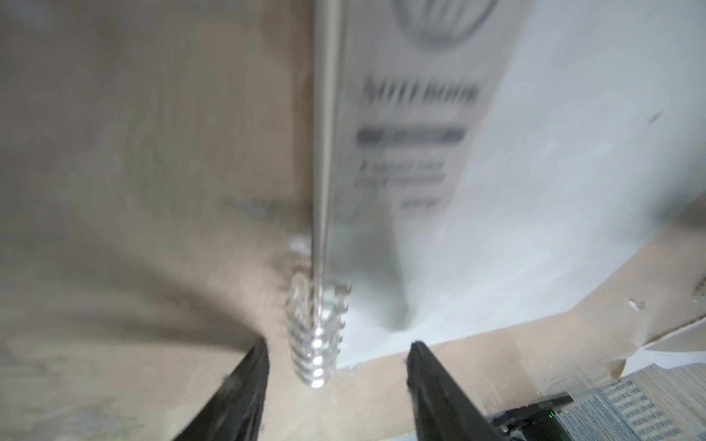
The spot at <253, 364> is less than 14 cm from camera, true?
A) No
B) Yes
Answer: B) Yes
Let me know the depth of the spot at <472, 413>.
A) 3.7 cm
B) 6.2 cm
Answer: B) 6.2 cm
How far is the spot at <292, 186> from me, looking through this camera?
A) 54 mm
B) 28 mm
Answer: A) 54 mm
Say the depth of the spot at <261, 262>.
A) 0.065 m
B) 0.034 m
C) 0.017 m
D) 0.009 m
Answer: A) 0.065 m
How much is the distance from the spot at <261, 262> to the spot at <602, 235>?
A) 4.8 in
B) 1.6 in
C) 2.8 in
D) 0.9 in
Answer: A) 4.8 in
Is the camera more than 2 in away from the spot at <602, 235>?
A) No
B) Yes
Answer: B) Yes
